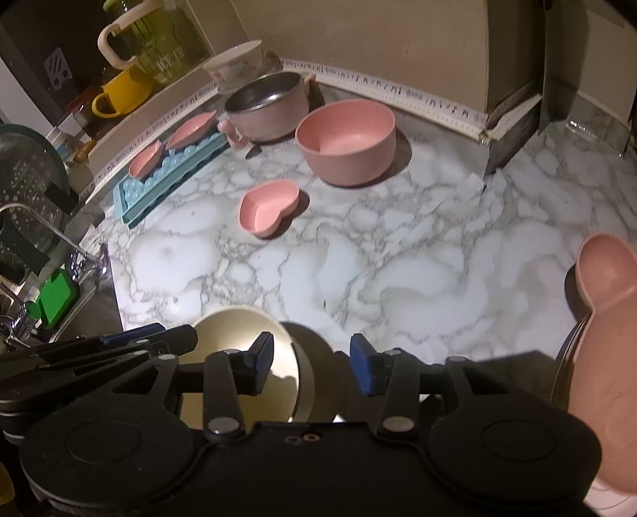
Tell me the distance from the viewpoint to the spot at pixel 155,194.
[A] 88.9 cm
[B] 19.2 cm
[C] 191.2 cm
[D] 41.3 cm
[D] 41.3 cm
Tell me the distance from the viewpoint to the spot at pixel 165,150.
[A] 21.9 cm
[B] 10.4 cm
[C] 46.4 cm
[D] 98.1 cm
[C] 46.4 cm
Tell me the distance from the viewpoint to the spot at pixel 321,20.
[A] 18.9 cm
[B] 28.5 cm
[B] 28.5 cm
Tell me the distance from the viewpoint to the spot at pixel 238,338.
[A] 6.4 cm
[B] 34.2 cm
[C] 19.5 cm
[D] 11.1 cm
[C] 19.5 cm
